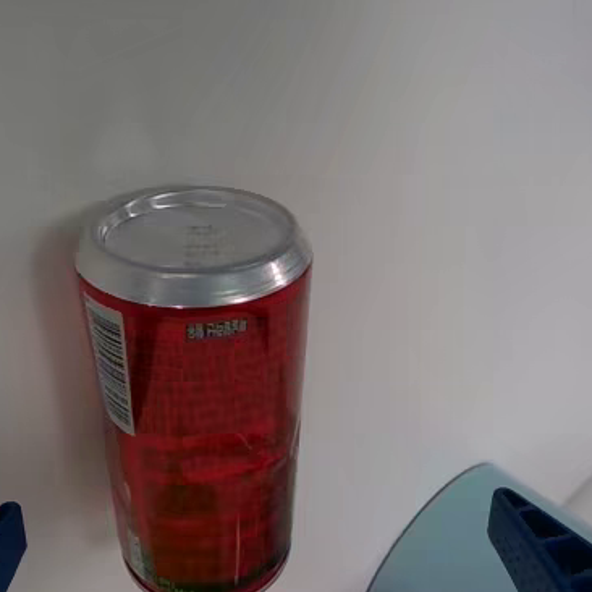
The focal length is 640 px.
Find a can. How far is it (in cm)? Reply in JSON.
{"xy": [194, 393], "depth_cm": 13.2}
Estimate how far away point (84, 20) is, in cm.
12.9
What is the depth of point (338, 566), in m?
0.339
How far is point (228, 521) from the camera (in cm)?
15.6
